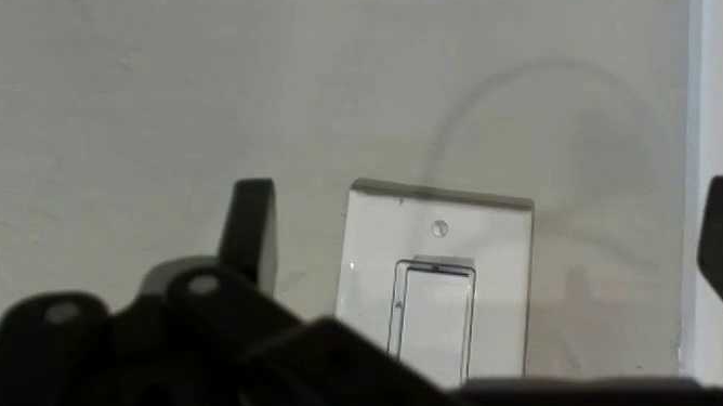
**How far is the light switch at [497, 274] from point [61, 343]? Answer in mm.**
256 millimeters.

**What's the camera depth reading for the light switch at [497, 274]? Answer in mm.**
339 millimeters.

**Could you estimate how far point [642, 60] is from the camera? Answer in mm.**
362 millimeters.

**How far away does point [478, 9] sit from the point where this was shot? Answer in mm.**
360 millimeters.

**closest to cam between point [61, 343] and point [615, 71]?**
Point [61, 343].

**I'd like the distance from the camera to point [183, 69]. Answer in mm.**
351 millimeters.

**Along the viewing direction, how far away is point [345, 168]? Answer in mm.**
349 millimeters.

**Work out how far point [409, 280] is from the camera's viewpoint. Answer in mm.**
336 millimeters.

